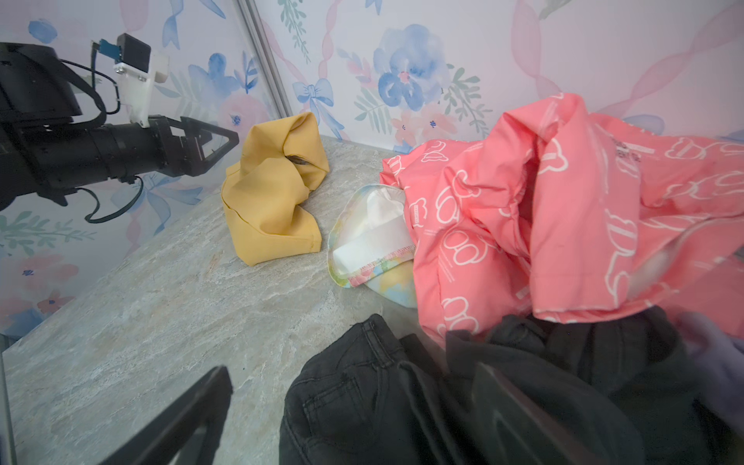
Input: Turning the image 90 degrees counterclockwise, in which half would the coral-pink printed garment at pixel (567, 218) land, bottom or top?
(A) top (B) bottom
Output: (A)
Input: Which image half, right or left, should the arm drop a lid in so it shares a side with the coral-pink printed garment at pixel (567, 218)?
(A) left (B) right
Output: (B)
